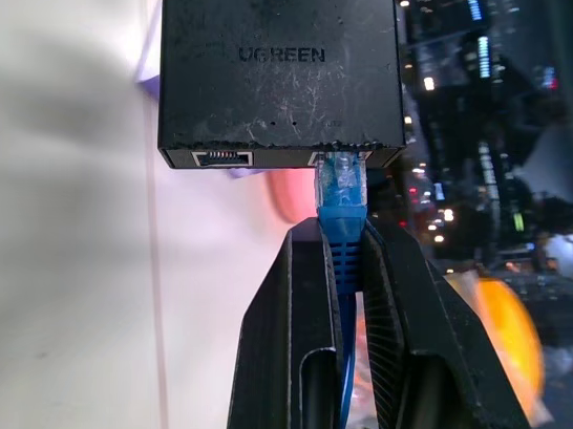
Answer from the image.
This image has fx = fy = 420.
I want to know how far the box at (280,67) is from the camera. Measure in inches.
3.7in
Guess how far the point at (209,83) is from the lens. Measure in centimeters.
9.1cm
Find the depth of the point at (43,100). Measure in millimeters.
206mm
